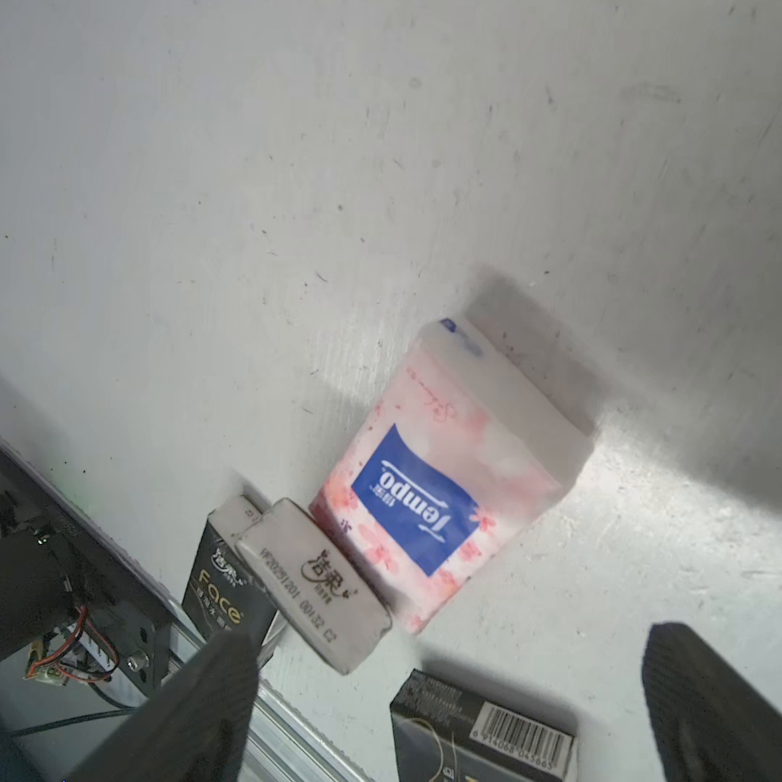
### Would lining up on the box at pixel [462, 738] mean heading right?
Yes

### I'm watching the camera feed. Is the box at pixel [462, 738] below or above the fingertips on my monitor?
Below.

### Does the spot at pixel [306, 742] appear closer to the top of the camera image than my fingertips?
No.

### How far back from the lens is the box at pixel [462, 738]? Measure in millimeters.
Roughly 154mm.

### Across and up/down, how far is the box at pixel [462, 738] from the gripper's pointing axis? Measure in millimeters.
Right: 12mm / down: 81mm.

